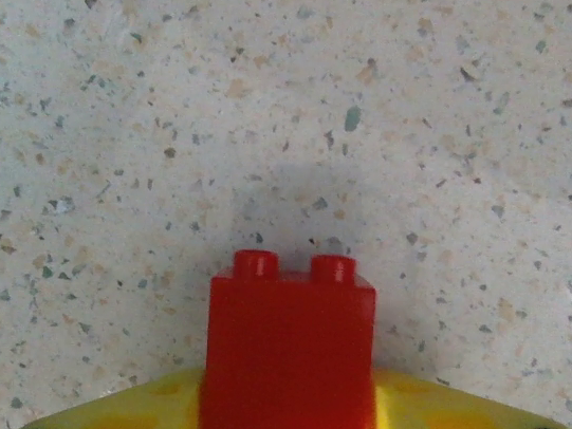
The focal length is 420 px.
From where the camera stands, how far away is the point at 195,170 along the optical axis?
0.306 ft

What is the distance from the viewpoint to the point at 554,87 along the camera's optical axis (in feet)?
0.300

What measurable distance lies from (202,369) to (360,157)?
0.057m

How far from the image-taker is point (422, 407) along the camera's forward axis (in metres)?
0.069

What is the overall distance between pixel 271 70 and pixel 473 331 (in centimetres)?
7.4

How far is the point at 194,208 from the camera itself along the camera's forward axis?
0.093 m

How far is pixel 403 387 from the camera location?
7.7 centimetres

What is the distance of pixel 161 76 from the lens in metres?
0.093

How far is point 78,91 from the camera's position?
0.094m

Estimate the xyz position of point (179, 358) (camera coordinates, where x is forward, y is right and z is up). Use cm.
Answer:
(9.3, -2.5, -3.3)

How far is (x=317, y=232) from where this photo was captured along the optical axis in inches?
3.65

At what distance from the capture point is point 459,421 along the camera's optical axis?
0.227ft

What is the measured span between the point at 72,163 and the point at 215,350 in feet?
0.177

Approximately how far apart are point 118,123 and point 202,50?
0.98 inches

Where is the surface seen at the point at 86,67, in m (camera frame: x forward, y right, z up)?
(0.094, -0.045, 0.033)

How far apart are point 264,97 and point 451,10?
0.045m

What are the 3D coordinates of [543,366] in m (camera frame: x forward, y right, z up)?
(0.092, 0.058, -0.034)

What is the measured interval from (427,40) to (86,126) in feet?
0.257
